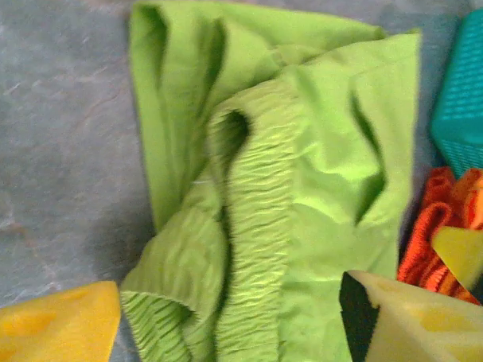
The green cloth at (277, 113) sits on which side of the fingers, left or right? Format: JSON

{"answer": "right"}

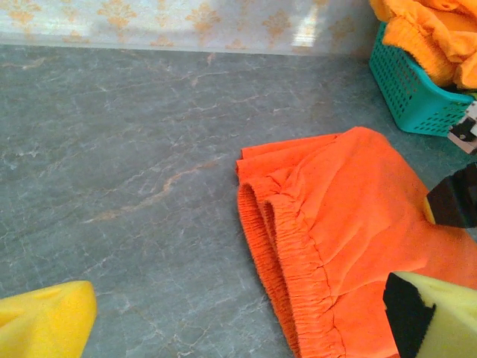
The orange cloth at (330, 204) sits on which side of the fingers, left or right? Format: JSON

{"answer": "right"}

